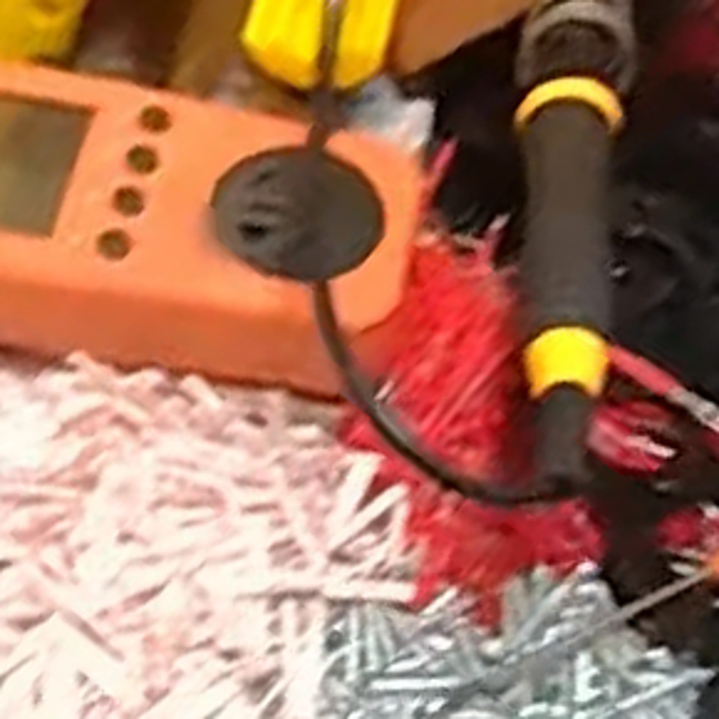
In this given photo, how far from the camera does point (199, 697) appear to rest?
14.64 inches

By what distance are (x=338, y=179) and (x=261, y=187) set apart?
1.9cm

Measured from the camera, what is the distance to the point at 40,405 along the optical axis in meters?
0.40

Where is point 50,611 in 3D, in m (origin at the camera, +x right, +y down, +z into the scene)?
(-0.074, 0.060, 0.376)

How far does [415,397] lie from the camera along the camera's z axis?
1.323 feet

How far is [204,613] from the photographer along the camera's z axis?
0.38 meters

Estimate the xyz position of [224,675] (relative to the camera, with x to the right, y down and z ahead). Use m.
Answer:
(-0.032, 0.075, 0.374)

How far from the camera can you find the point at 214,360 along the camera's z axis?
394 millimetres

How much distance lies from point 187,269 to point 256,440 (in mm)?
49

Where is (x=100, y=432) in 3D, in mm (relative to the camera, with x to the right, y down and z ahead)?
(-64, 18, 395)

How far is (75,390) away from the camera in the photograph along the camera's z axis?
0.40 metres

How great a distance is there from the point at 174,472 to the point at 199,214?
0.06 metres

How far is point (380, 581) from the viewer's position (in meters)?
0.39

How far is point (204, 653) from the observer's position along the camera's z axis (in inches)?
14.83

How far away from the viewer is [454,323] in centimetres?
41.3

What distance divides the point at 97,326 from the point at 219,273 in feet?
0.11
